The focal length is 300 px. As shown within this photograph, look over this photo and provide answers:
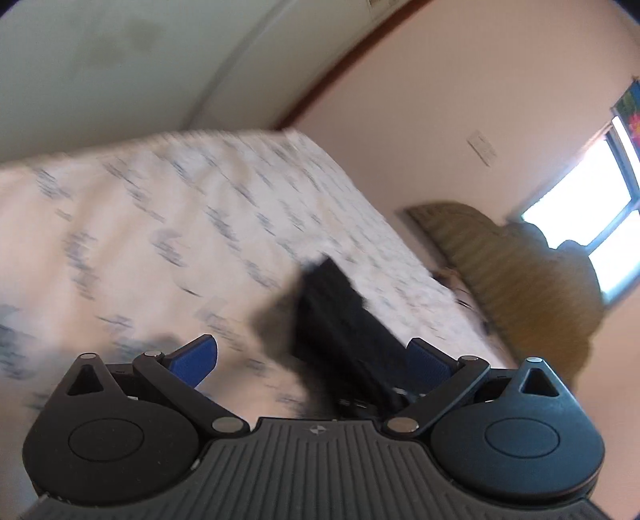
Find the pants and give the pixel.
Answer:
(336,315)

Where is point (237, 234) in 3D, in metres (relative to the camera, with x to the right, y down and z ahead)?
(-0.061, -0.033, 0.245)

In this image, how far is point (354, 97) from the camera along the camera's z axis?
127.2 cm

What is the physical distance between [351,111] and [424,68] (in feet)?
1.457

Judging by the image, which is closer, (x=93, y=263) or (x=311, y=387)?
(x=93, y=263)

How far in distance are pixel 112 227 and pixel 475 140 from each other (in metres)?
1.518

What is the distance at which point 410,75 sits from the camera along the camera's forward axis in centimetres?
115.6

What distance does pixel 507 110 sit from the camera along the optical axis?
108.2 centimetres

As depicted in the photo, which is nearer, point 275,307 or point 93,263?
point 93,263

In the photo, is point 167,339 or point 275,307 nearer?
point 167,339

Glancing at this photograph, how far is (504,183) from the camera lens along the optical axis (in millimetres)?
1225

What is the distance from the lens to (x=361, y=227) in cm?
50.0

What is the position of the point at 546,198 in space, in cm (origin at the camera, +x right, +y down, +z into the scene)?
(128.2, -40.9, 121.0)

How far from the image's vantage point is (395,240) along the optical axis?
0.628m

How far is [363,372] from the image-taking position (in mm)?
211

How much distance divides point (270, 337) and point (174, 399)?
142mm

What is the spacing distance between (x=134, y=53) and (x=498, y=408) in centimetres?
60.9

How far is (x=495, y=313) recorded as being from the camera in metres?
1.383

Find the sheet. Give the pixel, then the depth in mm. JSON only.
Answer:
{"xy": [140, 220], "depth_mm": 191}

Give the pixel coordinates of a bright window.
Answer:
[591,216]
